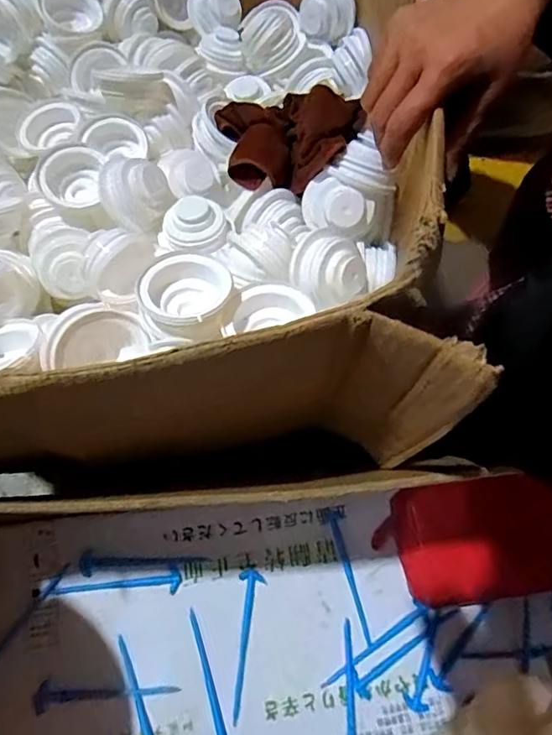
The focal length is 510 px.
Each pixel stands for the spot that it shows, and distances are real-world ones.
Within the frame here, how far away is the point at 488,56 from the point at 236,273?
0.24 metres

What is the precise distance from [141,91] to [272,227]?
22.2 centimetres

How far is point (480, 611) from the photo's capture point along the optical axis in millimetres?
593

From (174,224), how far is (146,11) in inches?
13.42

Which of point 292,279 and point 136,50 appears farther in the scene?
point 136,50

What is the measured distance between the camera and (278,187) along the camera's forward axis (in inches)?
19.59

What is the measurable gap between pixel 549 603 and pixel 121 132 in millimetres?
691

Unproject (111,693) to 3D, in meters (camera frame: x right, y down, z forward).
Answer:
(-0.164, 0.315, 0.536)

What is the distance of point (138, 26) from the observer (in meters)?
0.58

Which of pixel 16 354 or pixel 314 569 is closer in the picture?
pixel 16 354

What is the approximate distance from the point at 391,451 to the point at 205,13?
0.57m

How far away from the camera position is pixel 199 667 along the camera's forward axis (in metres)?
0.56

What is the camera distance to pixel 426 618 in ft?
1.92

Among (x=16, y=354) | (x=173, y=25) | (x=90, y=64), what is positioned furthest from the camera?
(x=173, y=25)

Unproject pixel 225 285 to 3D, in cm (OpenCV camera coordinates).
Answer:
(-4.1, -6.7, 39.4)

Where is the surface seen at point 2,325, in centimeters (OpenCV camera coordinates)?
(-22.5, -3.7, 40.6)

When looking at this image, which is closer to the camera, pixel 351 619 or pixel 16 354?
pixel 16 354

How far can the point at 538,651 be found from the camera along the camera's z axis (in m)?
0.58

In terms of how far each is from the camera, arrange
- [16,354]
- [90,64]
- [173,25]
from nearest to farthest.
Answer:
1. [16,354]
2. [90,64]
3. [173,25]

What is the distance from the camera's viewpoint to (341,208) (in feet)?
1.51

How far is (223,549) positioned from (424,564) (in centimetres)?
21.3

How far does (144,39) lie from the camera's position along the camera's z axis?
1.869ft

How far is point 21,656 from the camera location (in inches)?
20.90
